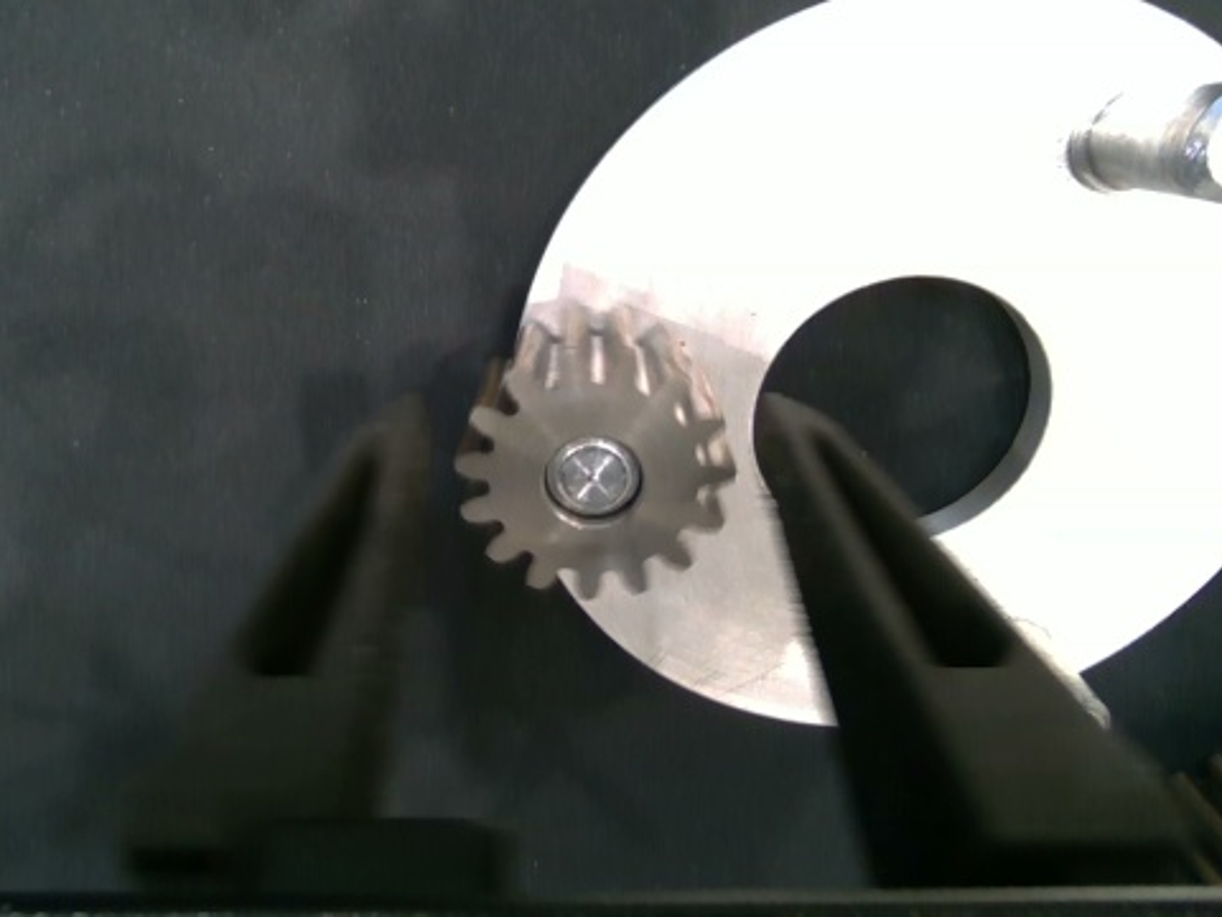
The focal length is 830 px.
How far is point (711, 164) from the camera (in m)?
0.133
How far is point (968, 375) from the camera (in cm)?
15.0
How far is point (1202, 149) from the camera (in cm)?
10.8
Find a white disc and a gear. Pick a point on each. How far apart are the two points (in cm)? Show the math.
White disc: at (1113, 332), depth ≈ 14.0 cm
Gear: at (596, 477), depth ≈ 11.9 cm
Gap across the image ≈ 9.3 cm
Depth gap = 14.0 - 11.9 = 2.1 cm
Total distance = sqrt(gap across the image^2 + depth gap^2) = sqrt(9.3^2 + 2.1^2) = 9.5 cm
